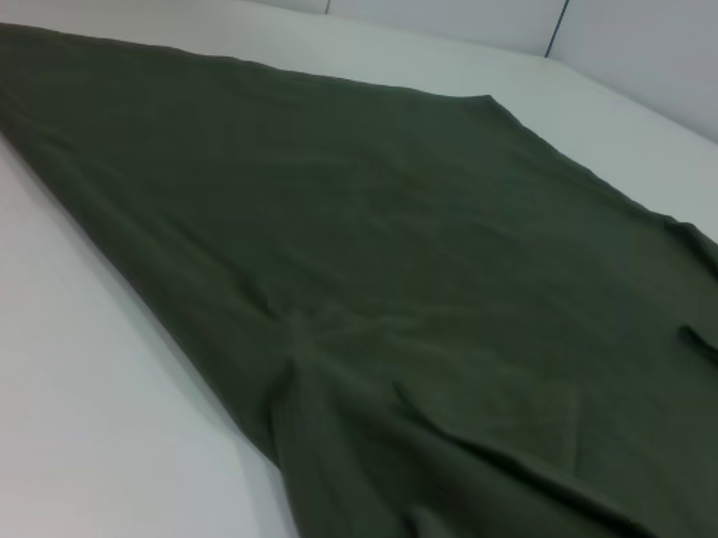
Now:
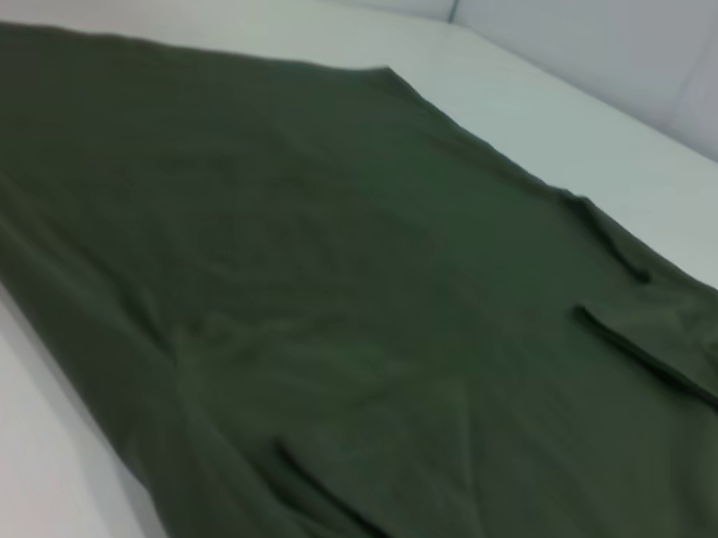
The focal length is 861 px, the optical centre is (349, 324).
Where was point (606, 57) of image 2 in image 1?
[709, 95]
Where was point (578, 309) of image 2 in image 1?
[683, 329]
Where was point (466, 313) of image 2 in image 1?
[570, 323]
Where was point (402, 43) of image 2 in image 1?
[501, 75]
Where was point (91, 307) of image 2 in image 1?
[213, 290]
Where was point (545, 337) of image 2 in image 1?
[651, 351]
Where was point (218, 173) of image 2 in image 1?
[327, 182]
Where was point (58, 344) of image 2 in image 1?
[184, 320]
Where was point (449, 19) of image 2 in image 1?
[545, 54]
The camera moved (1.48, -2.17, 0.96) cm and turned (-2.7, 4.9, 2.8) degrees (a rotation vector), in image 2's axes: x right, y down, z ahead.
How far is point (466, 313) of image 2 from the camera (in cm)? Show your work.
Match in image 1: (570, 323)
Lens distortion: small
Without the rotation = (570, 323) rotated by (2.7, -4.9, -2.8) degrees = (492, 274)
Parallax in y = 274 - 313 = -39 px
Pixels from centre = 274 - 324 = -50 px
Depth = (focal length × move down - pixels from centre × move ahead) / parallax = (861 × (-2.17) - (-50) × 0.96) / (-39) = (-1868.37 - (-48)) / (-39) = -1820.37 / (-39) = 46.7 cm
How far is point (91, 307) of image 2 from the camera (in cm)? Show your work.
Match in image 1: (213, 290)
Lens distortion: small
Without the rotation = (213, 290) rotated by (2.7, -4.9, -2.8) degrees = (133, 257)
Parallax in y = 257 - 307 = -50 px
Pixels from centre = 257 - 324 = -67 px
Depth = (focal length × move down - pixels from centre × move ahead) / parallax = (861 × (-2.17) - (-67) × 0.96) / (-50) = (-1868.37 - (-64.32)) / (-50) = -1804.05 / (-50) = 36.1 cm
